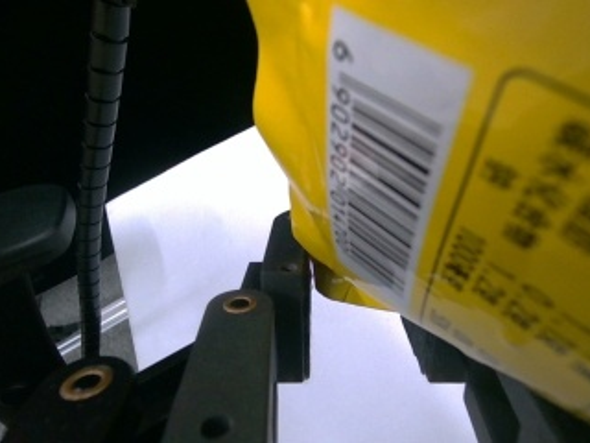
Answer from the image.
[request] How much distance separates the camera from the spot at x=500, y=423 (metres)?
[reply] 0.070 m, roughly.
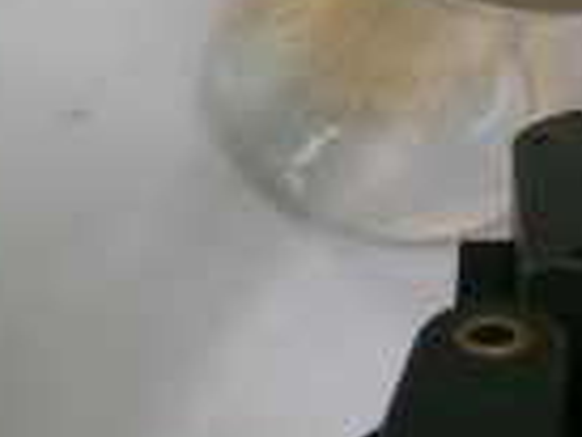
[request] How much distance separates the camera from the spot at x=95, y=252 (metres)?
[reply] 0.182 m, roughly.
